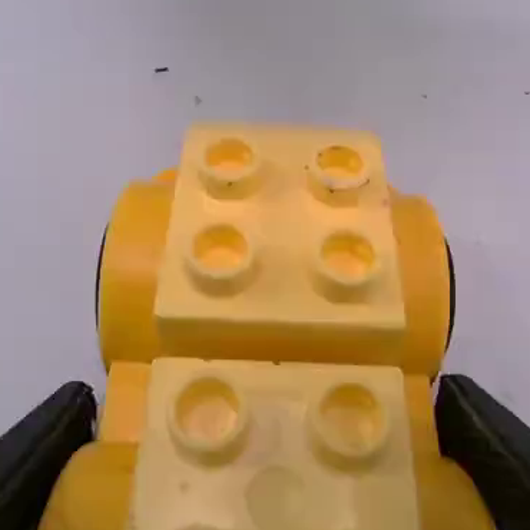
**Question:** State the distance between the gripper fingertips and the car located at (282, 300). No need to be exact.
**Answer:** 3 cm.

